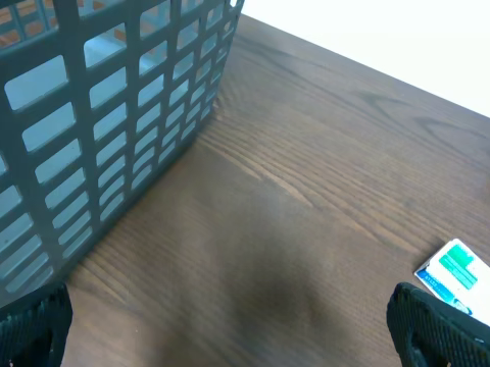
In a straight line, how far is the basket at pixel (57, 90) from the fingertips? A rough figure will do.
Roughly 4 in.

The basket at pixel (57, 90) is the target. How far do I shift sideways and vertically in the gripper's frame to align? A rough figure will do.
3 in to the left / 2 in up.

